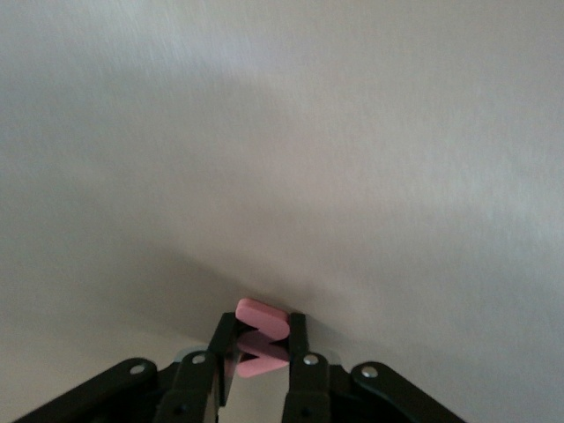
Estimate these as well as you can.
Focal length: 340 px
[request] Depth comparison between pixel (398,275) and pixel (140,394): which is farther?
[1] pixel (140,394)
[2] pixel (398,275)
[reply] [2] pixel (398,275)
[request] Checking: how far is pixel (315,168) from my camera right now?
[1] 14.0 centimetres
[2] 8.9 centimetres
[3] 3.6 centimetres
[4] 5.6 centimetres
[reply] [1] 14.0 centimetres
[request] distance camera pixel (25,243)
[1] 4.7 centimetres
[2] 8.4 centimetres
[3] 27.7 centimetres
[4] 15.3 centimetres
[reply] [4] 15.3 centimetres
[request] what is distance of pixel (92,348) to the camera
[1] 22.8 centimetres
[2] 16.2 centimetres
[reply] [2] 16.2 centimetres
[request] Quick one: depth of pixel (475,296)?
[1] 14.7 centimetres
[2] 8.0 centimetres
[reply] [1] 14.7 centimetres
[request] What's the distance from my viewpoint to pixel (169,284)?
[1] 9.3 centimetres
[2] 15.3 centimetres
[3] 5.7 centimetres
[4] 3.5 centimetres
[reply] [2] 15.3 centimetres
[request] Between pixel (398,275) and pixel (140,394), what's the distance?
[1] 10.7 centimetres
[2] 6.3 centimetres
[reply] [1] 10.7 centimetres
